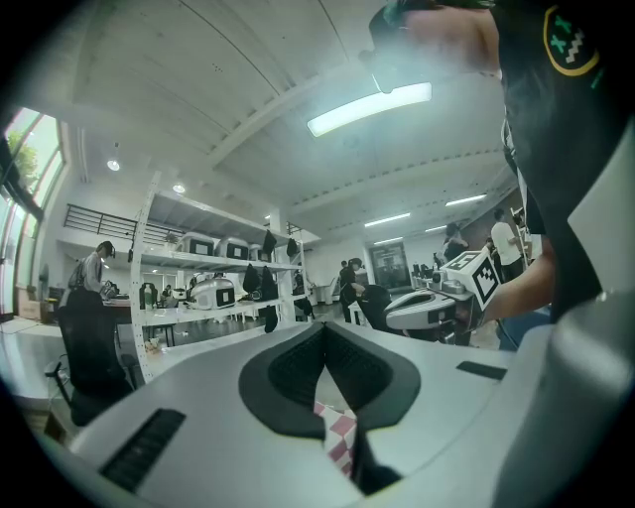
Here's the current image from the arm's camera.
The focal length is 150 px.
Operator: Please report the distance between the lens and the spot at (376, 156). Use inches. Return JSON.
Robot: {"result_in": 81.7}
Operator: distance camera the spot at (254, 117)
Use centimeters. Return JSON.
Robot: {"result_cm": 116.2}
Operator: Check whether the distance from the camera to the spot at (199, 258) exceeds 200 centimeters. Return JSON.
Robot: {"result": false}
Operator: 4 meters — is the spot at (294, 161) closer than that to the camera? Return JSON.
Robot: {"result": true}
